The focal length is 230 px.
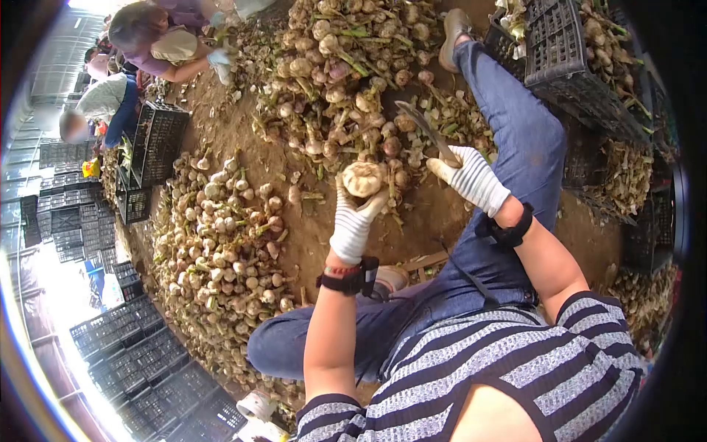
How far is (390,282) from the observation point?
59.5cm

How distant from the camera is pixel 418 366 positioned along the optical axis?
0.213 m

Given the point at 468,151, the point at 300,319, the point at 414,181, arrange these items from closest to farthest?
the point at 468,151, the point at 300,319, the point at 414,181

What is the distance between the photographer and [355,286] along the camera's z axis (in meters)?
0.349

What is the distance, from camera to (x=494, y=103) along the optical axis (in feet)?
1.179

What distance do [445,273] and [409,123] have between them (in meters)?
0.396

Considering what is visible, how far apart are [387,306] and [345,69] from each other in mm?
577

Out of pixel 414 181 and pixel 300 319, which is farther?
pixel 414 181

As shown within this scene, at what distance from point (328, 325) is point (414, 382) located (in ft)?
0.537

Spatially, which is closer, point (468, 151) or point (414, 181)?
point (468, 151)

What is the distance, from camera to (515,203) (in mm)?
254

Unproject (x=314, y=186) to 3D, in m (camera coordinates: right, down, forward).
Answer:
(-0.099, -0.092, 0.730)

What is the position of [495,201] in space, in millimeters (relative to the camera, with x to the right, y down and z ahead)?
(206, -18, 259)

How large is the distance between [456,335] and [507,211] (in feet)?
0.599

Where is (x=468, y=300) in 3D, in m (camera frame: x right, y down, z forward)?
(0.205, 0.142, 0.313)

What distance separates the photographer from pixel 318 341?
1.020 feet

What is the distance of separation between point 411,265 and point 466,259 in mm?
268

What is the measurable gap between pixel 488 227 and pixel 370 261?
208mm

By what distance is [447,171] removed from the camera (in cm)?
29.1

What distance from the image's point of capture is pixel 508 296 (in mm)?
283

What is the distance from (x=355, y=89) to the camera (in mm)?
603

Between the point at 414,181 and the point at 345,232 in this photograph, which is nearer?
the point at 345,232

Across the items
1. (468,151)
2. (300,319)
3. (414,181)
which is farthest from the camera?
(414,181)
